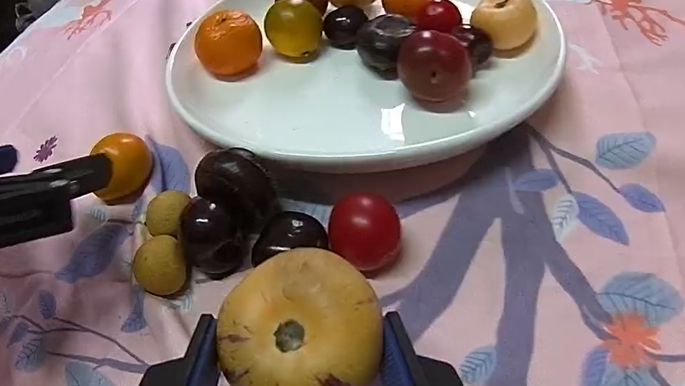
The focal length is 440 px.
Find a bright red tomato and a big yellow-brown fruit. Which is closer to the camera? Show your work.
Bright red tomato: pixel (362, 222), depth ≈ 17.4 cm
Big yellow-brown fruit: pixel (298, 329), depth ≈ 10.8 cm
Depths: 10.8 < 17.4
Answer: big yellow-brown fruit
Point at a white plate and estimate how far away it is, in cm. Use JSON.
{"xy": [326, 114], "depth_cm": 24.9}
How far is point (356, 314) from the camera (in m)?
0.109
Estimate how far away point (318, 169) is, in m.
0.196
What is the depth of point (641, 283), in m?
0.148
